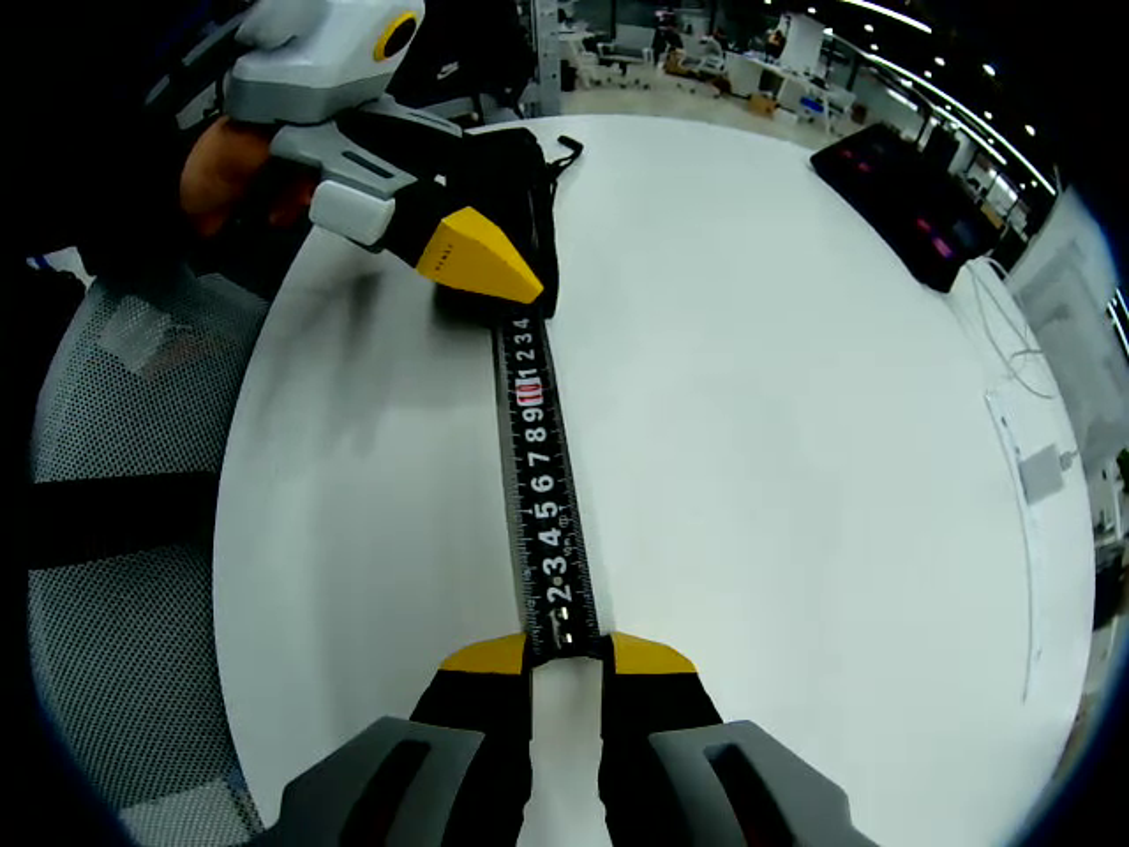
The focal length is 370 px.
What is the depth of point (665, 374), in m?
0.166
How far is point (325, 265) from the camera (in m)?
0.217
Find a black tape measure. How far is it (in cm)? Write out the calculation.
Location: (547, 539)
Endpoints: (505, 491), (571, 480)
Size in the image = √((571 − 505)² + (491 − 480)²) = 67 px
Physical size ≈ 2.3 cm
Depth = focal length × physical size ÷ size in the image = 370 × 2.3 ÷ 67 = 12.7 cm
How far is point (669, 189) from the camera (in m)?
0.232
